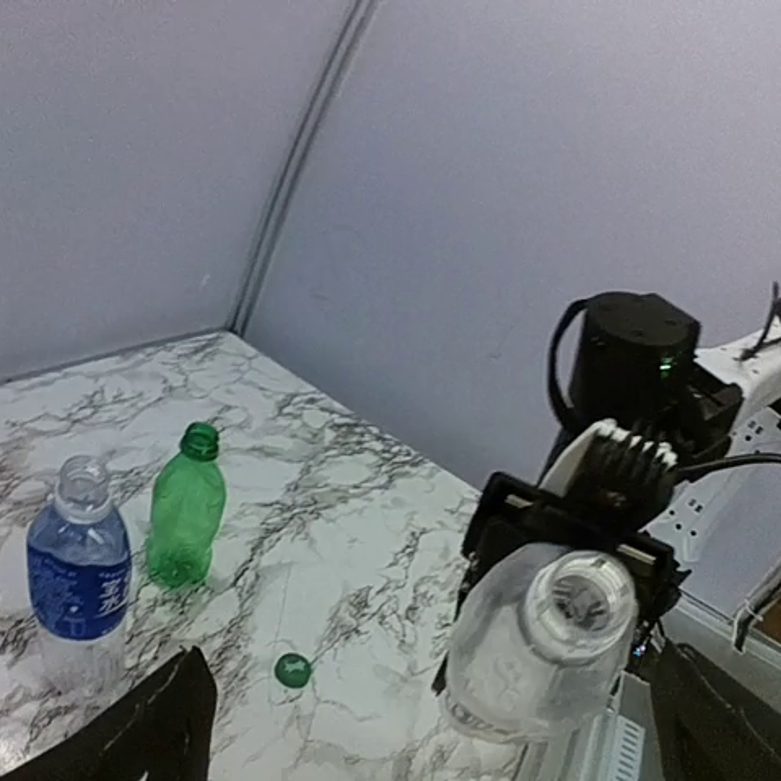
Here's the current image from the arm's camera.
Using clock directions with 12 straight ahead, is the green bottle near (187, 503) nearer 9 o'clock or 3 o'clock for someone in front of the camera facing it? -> 3 o'clock
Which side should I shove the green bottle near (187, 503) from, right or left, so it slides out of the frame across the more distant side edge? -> left
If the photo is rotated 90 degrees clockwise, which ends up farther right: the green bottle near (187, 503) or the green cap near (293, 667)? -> the green bottle
